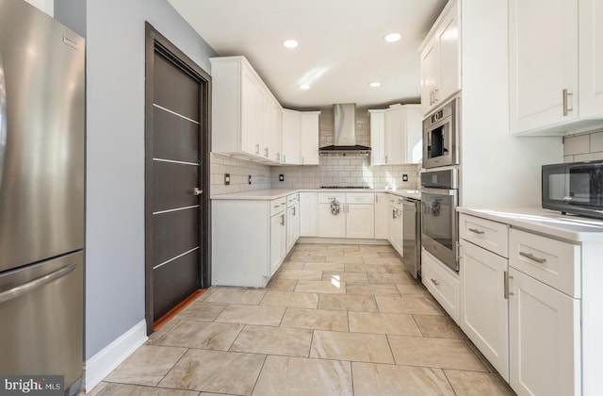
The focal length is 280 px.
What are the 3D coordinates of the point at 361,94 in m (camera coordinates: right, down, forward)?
(0.93, -1.61, 4.39)

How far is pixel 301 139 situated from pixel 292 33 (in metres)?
2.50

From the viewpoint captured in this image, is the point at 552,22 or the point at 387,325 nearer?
the point at 552,22

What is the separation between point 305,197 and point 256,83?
82.9 inches

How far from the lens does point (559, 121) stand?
1470mm

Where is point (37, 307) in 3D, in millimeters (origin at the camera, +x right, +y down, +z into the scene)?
(-1085, 451, 1155)

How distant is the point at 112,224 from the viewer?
1.58 meters

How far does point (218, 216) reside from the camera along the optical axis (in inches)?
111

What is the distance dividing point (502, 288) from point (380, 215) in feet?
10.5

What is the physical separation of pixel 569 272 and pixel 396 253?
10.9 ft

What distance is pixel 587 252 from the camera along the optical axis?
0.94m

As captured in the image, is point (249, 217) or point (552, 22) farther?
point (249, 217)

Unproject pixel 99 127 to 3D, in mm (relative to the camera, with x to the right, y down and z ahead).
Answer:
(-1067, -371, 1486)

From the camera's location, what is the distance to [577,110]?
1.37 meters

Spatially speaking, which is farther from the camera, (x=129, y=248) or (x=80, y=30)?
(x=129, y=248)

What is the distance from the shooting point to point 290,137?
4.97 m

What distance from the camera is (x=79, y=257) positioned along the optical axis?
1352 millimetres

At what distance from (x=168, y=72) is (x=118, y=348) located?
1.98m

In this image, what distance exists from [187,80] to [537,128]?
2.66 m

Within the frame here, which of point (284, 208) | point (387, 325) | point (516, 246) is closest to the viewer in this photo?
point (516, 246)

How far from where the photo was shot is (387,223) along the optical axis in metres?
4.47

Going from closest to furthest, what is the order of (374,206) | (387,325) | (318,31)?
(387,325)
(318,31)
(374,206)

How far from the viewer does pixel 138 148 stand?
1.79m
